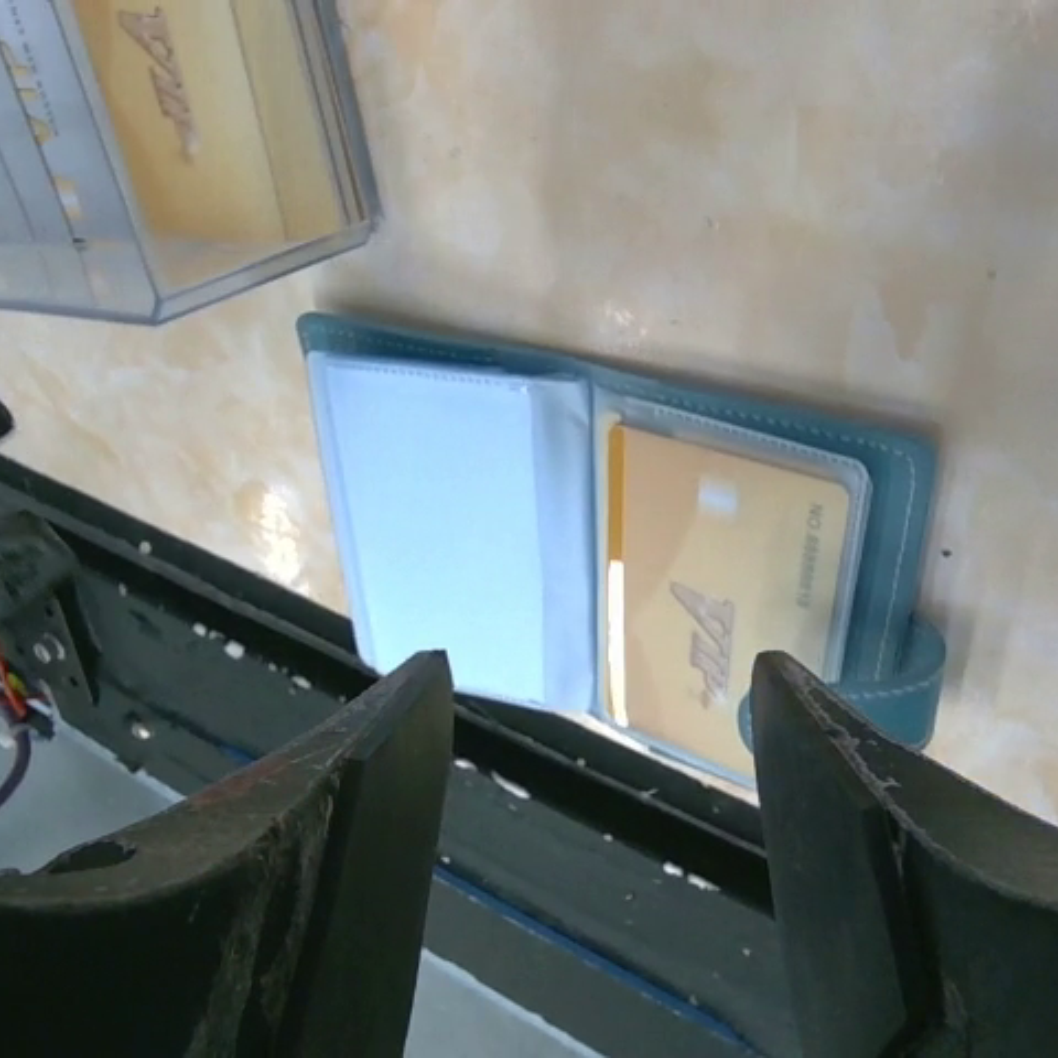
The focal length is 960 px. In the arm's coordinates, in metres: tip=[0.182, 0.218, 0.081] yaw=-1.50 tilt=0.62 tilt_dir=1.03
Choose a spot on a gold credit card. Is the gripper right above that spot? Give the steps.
Gold credit card: pixel (726, 523)
Where the gripper would land: (764, 499)
Error right in the image ≈ -0.009 m
Error up in the image ≈ -0.007 m
Image right, in the arm's axes = (cos(yaw), sin(yaw)) = (cos(-1.50), sin(-1.50)) = (0.071, -0.997)
Image up, in the arm's axes = (-sin(yaw), cos(yaw)) = (0.997, 0.071)
Move = error right · image right + error up · image up = -0.009 · (0.071, -0.997) + (-0.007) · (0.997, 0.071) = (-0.008, 0.008) m
Goal = tip + move = (0.182, 0.218) + (-0.008, 0.008) = (0.174, 0.226) m
Length of the move = √((-0.008)² + 0.008²) = 0.011 m
Lined up (within 0.02 m)? 0.011 < 0.02, so yes
